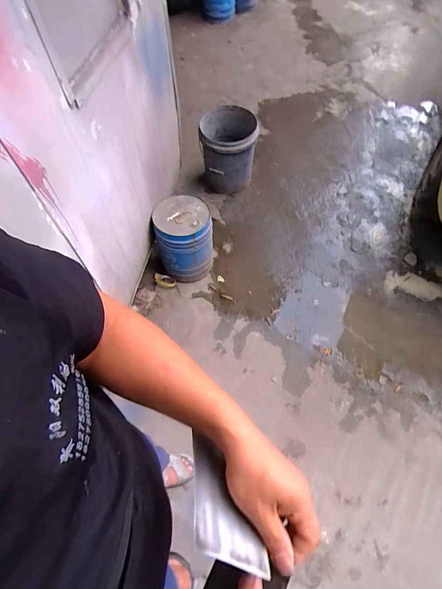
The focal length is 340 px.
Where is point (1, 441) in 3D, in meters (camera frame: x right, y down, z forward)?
(-0.132, 0.088, 0.207)

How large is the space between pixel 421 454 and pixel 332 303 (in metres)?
0.763

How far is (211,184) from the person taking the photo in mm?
2165

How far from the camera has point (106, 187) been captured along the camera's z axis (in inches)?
45.80

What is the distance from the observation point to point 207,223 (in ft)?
5.205

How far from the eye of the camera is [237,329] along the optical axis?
68.25 inches

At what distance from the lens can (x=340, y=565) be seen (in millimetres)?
1156

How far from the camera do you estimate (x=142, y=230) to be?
4.981 feet

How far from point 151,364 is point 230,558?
0.618 ft

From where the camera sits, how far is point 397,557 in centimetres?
120.5

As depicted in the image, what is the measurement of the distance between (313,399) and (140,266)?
99.7 centimetres

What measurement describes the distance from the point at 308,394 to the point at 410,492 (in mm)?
514

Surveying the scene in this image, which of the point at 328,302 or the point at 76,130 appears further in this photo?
the point at 328,302

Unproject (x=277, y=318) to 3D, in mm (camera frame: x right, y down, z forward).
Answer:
(290, 123, 1767)

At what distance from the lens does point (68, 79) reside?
2.701ft

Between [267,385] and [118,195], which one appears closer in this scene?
[118,195]

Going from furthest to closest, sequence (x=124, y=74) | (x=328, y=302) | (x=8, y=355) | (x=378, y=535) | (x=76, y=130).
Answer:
(x=328, y=302), (x=378, y=535), (x=124, y=74), (x=76, y=130), (x=8, y=355)

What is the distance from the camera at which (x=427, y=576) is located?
1.196 m

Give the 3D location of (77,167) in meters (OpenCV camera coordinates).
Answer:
(-0.390, -0.344, 0.930)

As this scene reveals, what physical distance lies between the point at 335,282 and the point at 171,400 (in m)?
1.652

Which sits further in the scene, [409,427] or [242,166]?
[242,166]

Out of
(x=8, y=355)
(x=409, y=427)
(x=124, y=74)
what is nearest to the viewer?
(x=8, y=355)

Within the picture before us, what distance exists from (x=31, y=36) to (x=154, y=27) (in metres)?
0.684
